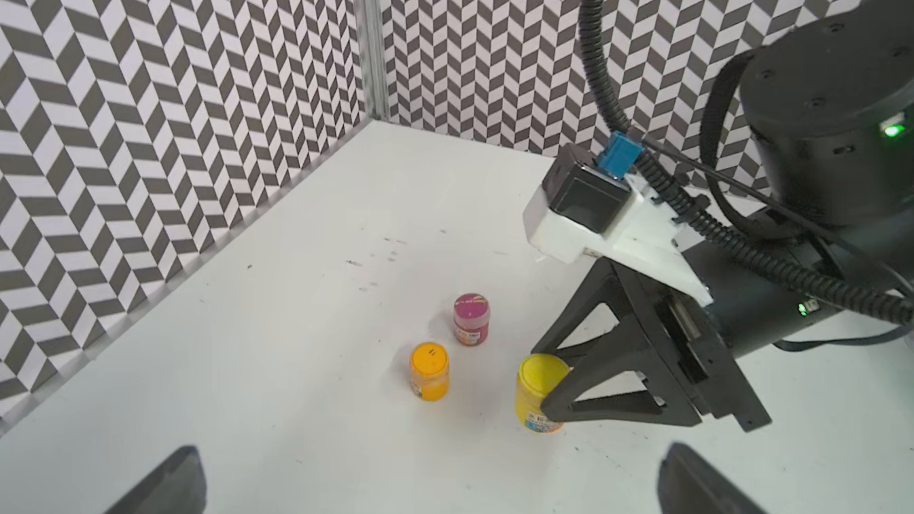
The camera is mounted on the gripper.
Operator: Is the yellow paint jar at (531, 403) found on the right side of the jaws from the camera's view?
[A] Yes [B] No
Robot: A
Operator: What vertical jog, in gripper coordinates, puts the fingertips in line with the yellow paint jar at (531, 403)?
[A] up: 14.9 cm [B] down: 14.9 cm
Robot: B
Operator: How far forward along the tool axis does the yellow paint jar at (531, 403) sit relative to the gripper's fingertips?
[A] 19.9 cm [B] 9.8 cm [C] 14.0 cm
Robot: C
